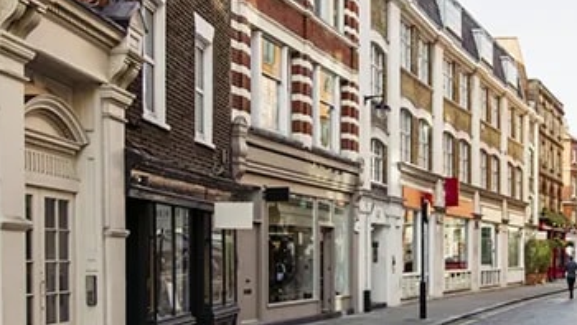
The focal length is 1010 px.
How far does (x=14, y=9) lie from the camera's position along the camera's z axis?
1008 centimetres

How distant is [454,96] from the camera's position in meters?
42.4

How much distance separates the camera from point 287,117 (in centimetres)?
2450

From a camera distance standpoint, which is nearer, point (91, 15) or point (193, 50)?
point (91, 15)

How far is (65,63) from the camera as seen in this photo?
38.2ft

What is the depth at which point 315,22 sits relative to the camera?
25.9 meters

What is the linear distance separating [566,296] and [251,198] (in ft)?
80.5

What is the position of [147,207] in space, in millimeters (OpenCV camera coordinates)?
(-1957, 619, 14544)

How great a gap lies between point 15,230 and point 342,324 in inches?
591

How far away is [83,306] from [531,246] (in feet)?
148

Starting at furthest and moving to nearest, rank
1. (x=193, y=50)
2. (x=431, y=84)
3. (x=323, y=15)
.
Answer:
(x=431, y=84), (x=323, y=15), (x=193, y=50)

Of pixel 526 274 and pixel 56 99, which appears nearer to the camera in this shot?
pixel 56 99

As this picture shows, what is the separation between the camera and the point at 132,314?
14346mm

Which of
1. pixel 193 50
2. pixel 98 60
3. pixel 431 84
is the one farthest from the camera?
pixel 431 84

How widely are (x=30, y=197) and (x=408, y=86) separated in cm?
2499

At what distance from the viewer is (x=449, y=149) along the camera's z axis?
136 ft

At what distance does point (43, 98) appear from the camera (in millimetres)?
11542

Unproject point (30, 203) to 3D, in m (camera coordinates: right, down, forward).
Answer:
(-2.81, 0.45, 11.52)

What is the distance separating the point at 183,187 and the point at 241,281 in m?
5.90

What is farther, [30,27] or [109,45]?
[109,45]

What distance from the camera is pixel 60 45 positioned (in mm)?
11501

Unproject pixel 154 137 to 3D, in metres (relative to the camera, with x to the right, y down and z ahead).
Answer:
(-1.99, -0.38, 15.46)

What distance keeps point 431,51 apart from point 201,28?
22111mm
